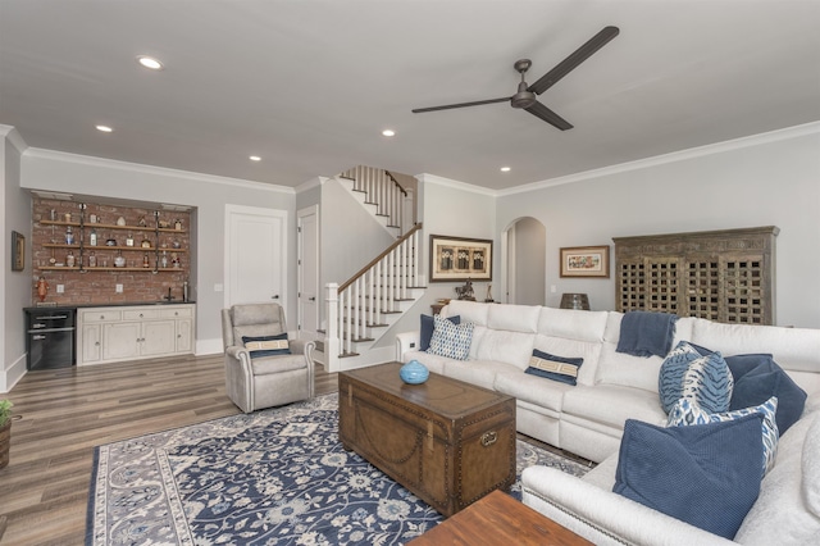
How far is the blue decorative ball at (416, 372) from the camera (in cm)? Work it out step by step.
Opposite edges: (399, 372), (430, 372)
Physical size ≈ 21.2 cm
Size in the image = 430 − 399 = 31 px
Focal length ≈ 390 px
Depth = focal length × physical size / size in the image = 390 × 21.2 / 31 = 266.7 cm
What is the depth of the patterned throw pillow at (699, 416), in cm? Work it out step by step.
Opposite edges: (674, 403), (775, 455)
Physical size ≈ 38.0 cm
Size in the image = √((775 − 674)² + (455 − 403)²) = 114 px
Depth = focal length × physical size / size in the image = 390 × 38.0 / 114 = 130.0 cm
